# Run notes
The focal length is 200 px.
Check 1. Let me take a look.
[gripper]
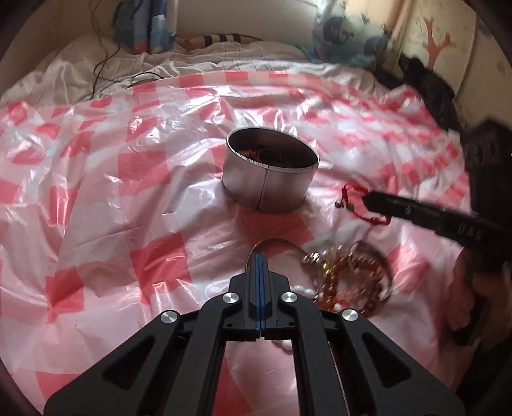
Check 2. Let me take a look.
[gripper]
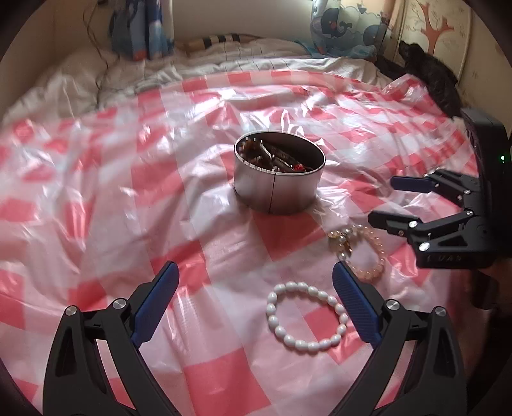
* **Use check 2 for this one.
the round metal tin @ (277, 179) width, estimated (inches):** 3.3
